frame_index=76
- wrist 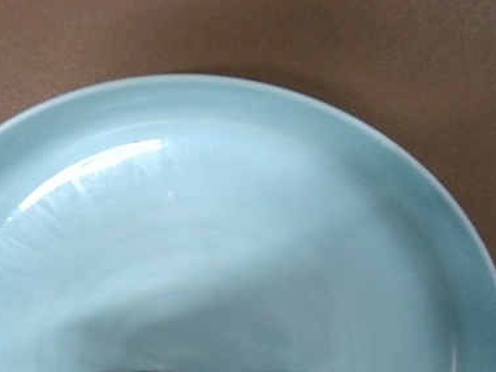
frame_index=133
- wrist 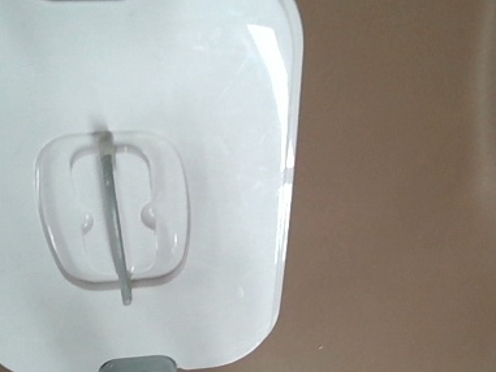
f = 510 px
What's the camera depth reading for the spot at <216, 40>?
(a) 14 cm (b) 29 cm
b
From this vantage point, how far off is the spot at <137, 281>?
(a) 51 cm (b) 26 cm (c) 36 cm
c
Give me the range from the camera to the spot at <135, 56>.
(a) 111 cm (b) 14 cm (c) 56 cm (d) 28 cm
d
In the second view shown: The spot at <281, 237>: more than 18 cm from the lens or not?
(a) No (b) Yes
b
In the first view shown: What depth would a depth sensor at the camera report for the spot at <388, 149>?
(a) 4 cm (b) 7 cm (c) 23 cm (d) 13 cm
d
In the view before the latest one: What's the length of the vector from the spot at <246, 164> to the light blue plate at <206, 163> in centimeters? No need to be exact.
1 cm
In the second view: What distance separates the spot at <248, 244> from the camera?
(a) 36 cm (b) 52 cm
a
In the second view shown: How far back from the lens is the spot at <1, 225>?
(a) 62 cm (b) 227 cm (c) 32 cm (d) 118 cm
c
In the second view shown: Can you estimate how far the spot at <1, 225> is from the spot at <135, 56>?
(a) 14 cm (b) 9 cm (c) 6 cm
a
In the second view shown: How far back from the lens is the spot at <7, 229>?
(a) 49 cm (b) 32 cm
b
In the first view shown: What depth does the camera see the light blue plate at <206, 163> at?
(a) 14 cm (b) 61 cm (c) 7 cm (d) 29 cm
a
